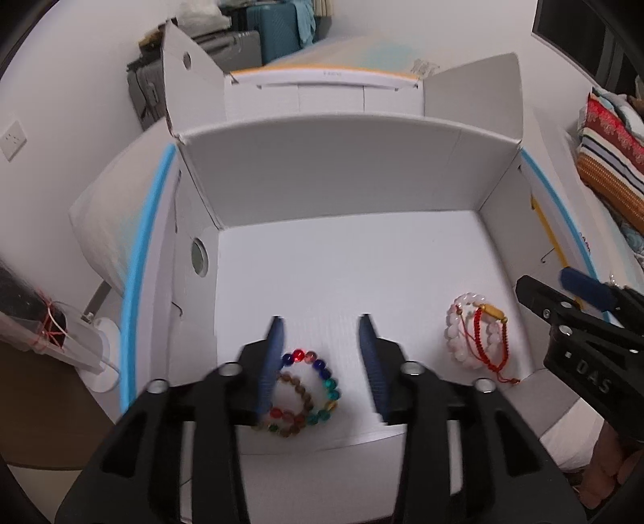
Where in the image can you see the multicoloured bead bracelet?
[322,371]

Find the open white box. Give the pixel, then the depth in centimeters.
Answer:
(330, 190), 22.5 centimeters

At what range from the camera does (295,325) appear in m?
0.207

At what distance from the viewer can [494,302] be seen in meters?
0.220

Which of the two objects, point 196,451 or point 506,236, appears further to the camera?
point 506,236

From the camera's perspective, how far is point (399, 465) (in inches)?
5.82

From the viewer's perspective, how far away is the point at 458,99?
26.2 centimetres

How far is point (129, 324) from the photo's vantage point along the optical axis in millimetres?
87

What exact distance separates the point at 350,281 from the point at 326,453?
156 millimetres

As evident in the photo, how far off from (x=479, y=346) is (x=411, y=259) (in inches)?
4.38

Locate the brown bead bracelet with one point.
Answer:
[299,393]

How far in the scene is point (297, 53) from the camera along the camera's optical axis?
685mm

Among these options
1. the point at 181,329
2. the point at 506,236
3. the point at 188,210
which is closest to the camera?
the point at 181,329

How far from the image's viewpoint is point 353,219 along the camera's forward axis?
260 mm

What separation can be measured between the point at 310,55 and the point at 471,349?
97.3cm

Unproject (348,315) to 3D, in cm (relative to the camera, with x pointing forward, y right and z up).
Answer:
(21.2, 2.5, -4.5)

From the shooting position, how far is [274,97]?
0.320 metres

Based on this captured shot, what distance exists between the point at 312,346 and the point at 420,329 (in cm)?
9.9

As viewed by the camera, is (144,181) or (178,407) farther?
(144,181)

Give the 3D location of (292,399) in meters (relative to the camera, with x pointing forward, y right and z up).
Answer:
(0.177, -0.022, -0.108)
